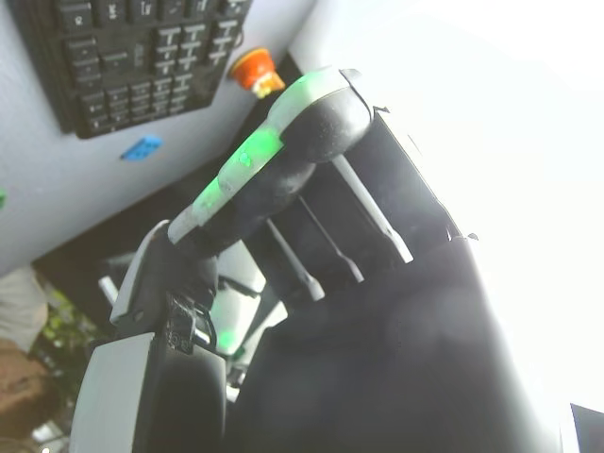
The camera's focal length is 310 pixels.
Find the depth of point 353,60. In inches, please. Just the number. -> 16.7
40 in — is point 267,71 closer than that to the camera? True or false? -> true
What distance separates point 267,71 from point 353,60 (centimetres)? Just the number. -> 12.0
